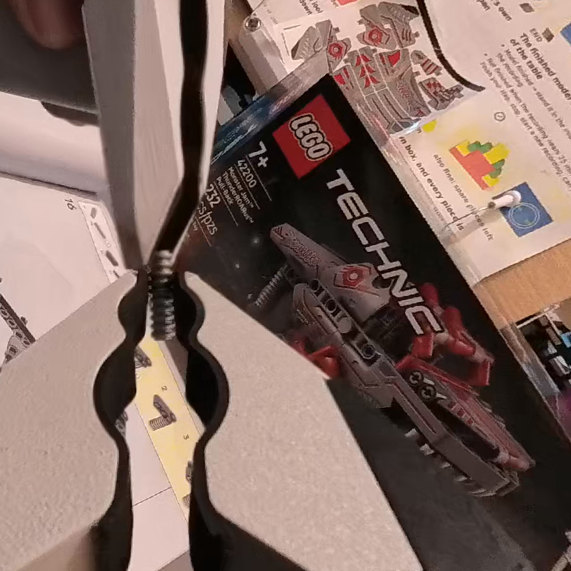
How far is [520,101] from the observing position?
0.41m

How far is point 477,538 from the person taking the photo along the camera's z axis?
0.243ft

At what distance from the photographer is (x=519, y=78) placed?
1.368 feet

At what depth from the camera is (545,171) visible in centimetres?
40.1

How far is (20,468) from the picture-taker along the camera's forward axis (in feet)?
0.22

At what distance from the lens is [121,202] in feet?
0.41

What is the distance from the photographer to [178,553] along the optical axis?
213mm
